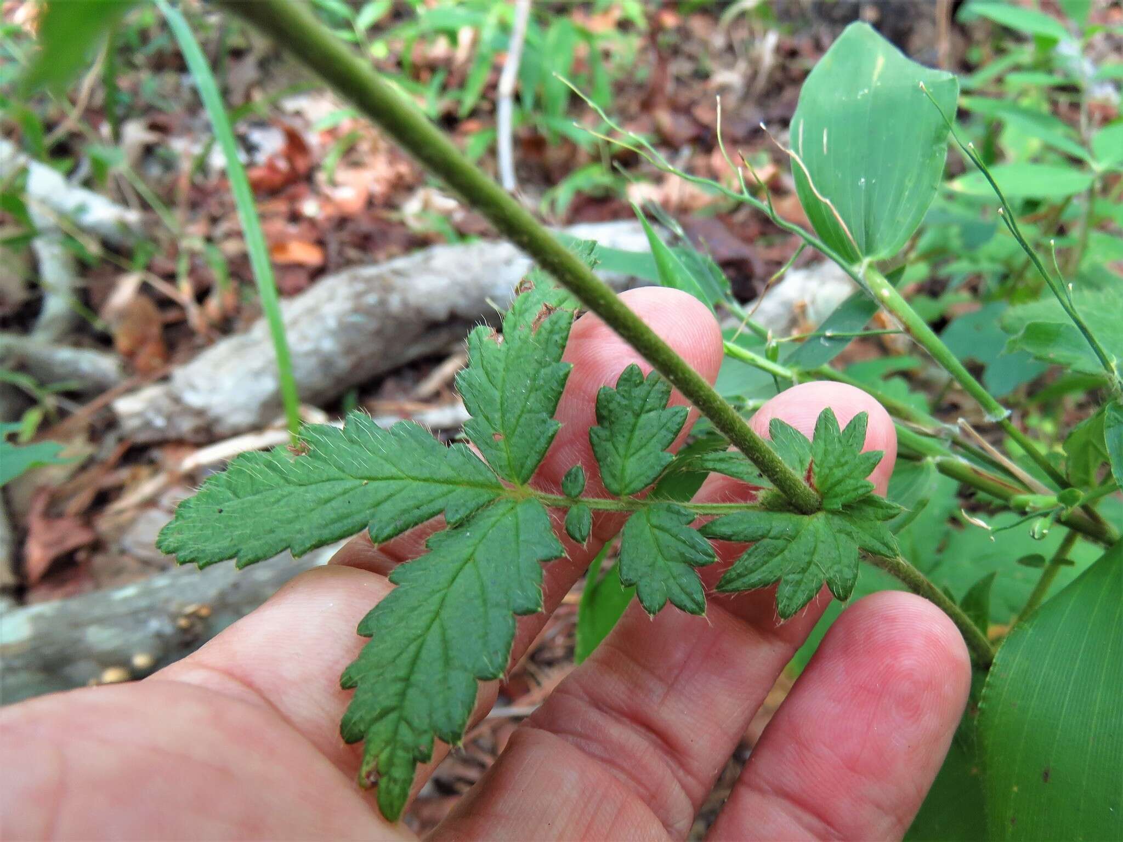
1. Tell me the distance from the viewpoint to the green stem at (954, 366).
From the look of it, the green stem at (954, 366) is 12.7 cm from the camera.
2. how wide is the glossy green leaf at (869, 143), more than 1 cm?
Yes
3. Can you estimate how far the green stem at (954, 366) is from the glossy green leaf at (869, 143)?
A string stretched from the glossy green leaf at (869, 143) to the green stem at (954, 366) would measure 4.2 cm.
